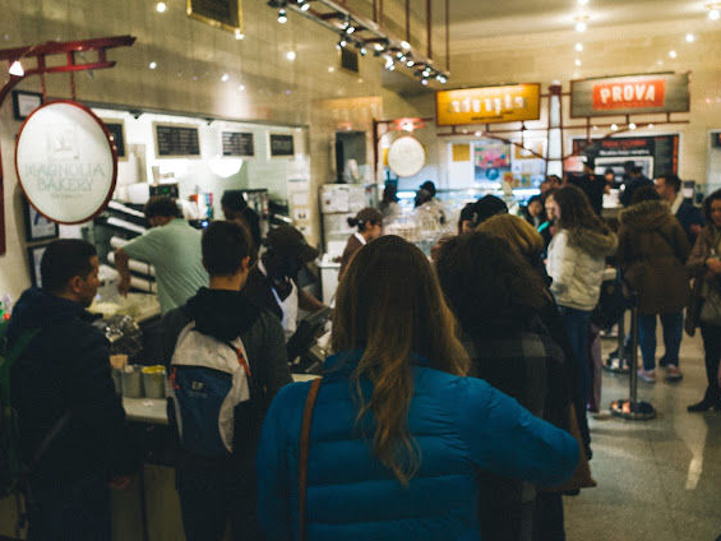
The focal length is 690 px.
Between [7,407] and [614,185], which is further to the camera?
[614,185]

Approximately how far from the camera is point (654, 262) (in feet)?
18.0

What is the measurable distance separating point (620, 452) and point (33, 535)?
11.8 ft

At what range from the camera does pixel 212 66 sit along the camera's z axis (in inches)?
251

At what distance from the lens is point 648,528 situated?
12.1ft

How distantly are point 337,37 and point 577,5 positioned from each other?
4.13m

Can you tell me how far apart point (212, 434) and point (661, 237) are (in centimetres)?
428

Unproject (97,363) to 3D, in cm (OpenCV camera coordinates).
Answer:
(-99, 35, 257)

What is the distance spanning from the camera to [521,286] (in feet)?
6.87

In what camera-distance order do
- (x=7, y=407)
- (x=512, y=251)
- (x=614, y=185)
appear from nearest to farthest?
(x=512, y=251) → (x=7, y=407) → (x=614, y=185)

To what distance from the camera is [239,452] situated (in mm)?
2479

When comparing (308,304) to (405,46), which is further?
(405,46)

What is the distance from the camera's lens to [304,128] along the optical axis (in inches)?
336

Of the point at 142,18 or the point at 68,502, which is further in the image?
the point at 142,18

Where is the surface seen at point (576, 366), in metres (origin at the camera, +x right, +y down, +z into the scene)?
(0.80, 0.36, 2.57)

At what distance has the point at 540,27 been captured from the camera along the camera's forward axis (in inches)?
497

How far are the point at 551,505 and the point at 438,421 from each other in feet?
4.49

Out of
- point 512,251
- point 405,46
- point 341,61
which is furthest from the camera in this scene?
point 341,61

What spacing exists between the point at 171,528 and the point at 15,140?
89.9 inches

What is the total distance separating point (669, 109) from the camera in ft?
37.5

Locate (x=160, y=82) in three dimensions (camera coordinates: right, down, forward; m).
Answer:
(-1.62, -1.52, 5.55)

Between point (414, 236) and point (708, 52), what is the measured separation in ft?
29.5

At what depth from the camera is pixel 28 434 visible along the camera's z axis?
260cm
